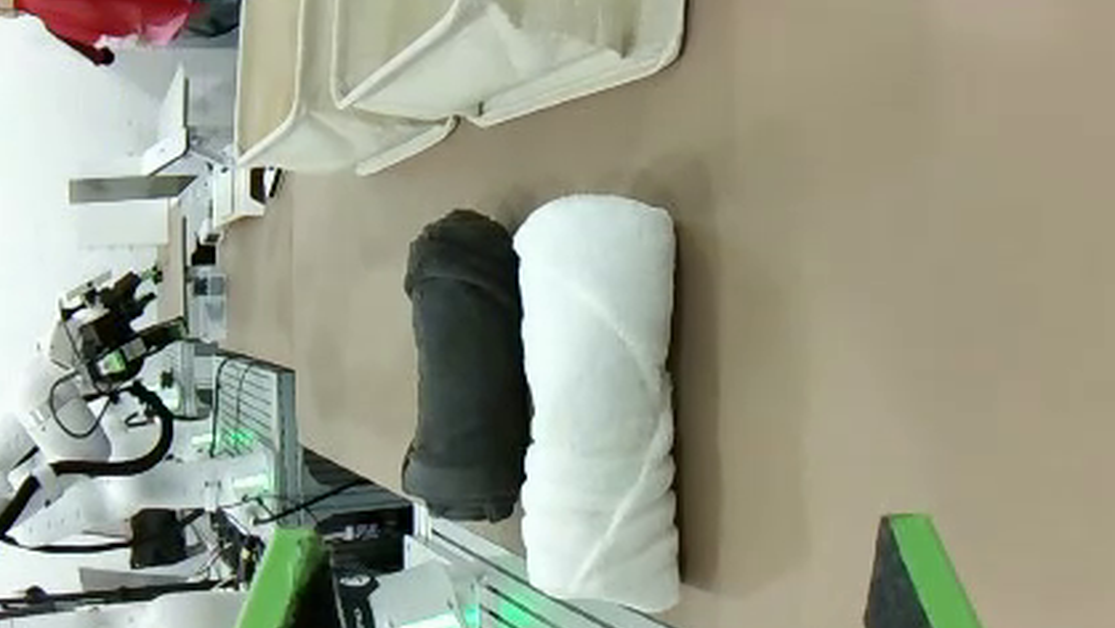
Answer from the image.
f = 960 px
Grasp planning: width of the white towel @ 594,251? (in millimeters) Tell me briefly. 69 mm, roughly.
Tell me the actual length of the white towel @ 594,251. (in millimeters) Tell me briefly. Around 205 mm long.
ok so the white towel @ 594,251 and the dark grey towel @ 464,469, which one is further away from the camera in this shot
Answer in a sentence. It's the dark grey towel.
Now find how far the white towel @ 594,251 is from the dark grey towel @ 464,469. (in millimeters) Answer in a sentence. It comes to 218 mm.
